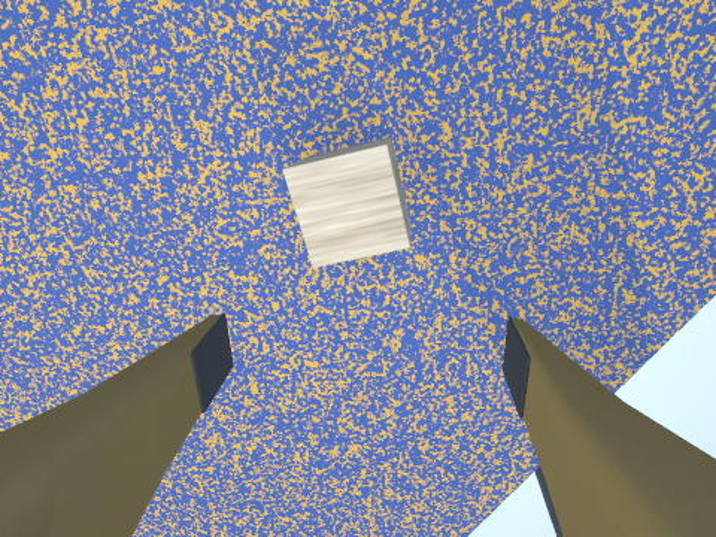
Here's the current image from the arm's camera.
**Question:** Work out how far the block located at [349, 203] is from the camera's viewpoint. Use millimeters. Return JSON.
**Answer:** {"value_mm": 223}

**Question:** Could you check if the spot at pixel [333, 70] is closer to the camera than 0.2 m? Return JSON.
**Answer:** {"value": false}

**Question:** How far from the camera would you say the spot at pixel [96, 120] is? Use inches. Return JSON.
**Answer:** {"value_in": 10.9}

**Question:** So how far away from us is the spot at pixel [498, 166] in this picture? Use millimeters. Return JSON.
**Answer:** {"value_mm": 259}

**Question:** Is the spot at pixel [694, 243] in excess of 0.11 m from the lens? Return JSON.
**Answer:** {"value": true}

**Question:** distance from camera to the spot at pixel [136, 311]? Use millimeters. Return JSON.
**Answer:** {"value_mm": 321}

